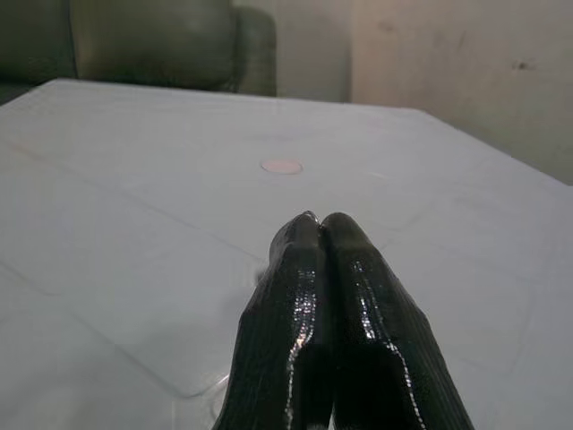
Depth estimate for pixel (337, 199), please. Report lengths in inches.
About 14.0in
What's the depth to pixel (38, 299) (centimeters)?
About 20.0cm
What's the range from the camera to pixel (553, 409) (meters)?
About 0.171m
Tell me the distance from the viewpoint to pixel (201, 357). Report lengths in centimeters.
About 17.8cm
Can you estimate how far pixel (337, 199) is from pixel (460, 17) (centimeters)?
About 84.7cm
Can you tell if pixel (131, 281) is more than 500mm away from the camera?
No
